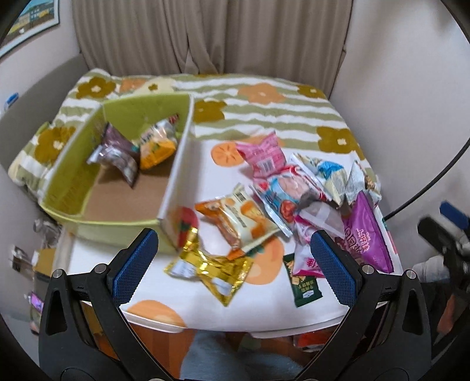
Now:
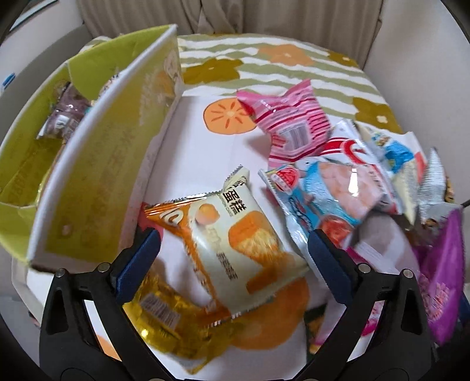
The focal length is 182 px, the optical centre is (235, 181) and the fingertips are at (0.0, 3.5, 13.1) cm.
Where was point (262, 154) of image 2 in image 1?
[249, 176]
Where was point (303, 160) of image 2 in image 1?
[270, 177]
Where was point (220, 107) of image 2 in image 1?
[220, 149]
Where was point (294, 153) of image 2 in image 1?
[266, 174]
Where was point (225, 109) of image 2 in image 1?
[224, 150]
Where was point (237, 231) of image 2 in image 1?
[244, 208]
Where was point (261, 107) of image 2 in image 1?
[248, 152]
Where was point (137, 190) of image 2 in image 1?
[181, 198]
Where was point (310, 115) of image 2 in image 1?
[274, 155]
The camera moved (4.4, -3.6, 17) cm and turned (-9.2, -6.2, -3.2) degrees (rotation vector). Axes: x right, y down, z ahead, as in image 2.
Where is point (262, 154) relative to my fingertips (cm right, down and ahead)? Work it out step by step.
Match in image 1: (249, 176)
Lens distortion: small
With the camera's turn undone = (249, 176) rotated by (9.2, 6.2, 3.2) degrees = (271, 147)
Disparity in x = 271 - 262 = 9 px, too small to triangulate
Depth by eye ~ 23.1 cm
Right of the camera = (x - centre x) * depth / focal length = (262 - 235) * 23.1 / 182 = 3.4 cm
Down from the camera = (y - centre y) * depth / focal length = (154 - 181) * 23.1 / 182 = -3.4 cm
From the fingertips = (right, down, depth) - fingertips = (3.4, -3.4, 23.1) - (0.0, 3.5, 13.1) = (3.4, -6.9, 10.0) cm
Between the fingers? no
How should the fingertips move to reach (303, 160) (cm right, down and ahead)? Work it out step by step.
Match in image 1: (270, 177)
Lens distortion: too large to triangulate
Depth by eye ~ 15.6 cm
Right of the camera ~ 6.2 cm
Down from the camera ~ -1.9 cm
From the fingertips = (right, down, depth) - fingertips = (6.2, -1.9, 15.6) - (0.0, 3.5, 13.1) = (6.2, -5.4, 2.5) cm
Between the fingers? no
